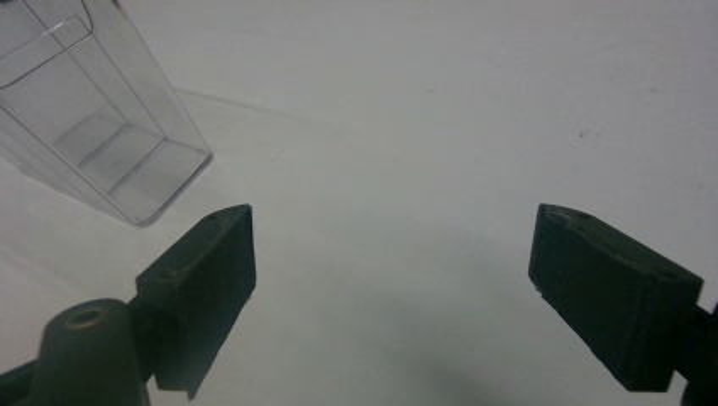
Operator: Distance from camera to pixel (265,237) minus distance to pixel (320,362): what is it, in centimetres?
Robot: By about 4.1 centimetres.
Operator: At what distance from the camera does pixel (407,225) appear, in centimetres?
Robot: I'd say 17.4 centimetres.
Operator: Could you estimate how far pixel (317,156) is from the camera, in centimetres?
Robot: 21.3 centimetres or so.
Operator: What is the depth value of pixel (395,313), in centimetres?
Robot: That's 14.9 centimetres.
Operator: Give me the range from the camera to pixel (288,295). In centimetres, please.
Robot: It's about 16.2 centimetres away.
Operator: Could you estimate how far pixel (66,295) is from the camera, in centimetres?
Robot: 18.0 centimetres.
